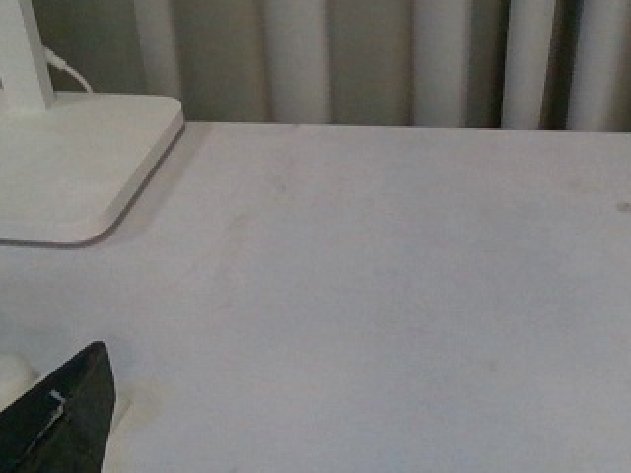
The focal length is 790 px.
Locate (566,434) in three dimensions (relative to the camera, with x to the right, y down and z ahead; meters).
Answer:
(0.099, 0.077, 0.308)

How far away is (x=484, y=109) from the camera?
0.572 metres

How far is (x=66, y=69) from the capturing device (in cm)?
54.2

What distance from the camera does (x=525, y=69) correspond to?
527mm

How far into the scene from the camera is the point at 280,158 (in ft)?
1.658

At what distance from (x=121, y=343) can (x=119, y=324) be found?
15mm

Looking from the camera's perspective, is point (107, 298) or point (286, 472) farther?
point (107, 298)

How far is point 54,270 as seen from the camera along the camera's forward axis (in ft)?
1.358

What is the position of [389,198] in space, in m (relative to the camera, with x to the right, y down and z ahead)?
(0.044, -0.023, 0.459)

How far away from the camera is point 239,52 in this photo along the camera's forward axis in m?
0.580

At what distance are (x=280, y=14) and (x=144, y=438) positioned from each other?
0.328 metres

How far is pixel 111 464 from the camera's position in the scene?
1.014 ft

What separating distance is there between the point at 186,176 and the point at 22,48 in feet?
0.446

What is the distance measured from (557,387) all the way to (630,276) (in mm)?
91

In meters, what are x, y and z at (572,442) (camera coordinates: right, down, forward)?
(0.100, 0.080, 0.305)

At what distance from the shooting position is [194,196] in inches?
18.48

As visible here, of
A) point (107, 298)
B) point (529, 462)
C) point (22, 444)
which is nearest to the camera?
point (22, 444)

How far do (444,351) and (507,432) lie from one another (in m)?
0.051

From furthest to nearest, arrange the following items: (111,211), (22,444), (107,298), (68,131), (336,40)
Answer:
(336,40) > (68,131) > (111,211) > (107,298) > (22,444)

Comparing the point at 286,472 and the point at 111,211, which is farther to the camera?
the point at 111,211

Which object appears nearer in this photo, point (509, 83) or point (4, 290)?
point (4, 290)

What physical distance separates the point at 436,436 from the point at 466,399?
0.078 feet

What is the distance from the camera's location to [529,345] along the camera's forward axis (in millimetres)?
351
